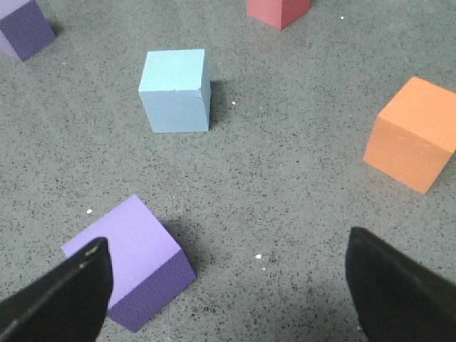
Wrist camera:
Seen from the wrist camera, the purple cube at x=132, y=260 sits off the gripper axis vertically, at 72 millimetres down.
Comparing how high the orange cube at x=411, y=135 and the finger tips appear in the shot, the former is higher.
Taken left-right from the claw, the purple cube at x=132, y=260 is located 66 millimetres to the left.
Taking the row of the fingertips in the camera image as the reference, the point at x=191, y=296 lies below it.
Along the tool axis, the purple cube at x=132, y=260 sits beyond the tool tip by 98 millimetres.
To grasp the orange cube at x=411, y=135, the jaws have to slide right.
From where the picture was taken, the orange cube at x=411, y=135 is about 274 millimetres away.
